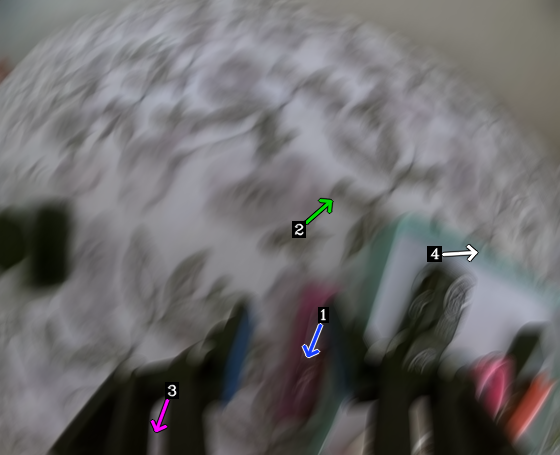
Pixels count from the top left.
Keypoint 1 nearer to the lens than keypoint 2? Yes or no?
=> Yes.
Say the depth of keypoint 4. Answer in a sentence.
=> That's 4.8 inches.
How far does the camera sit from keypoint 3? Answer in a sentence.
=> Its depth is about 4.0 inches.
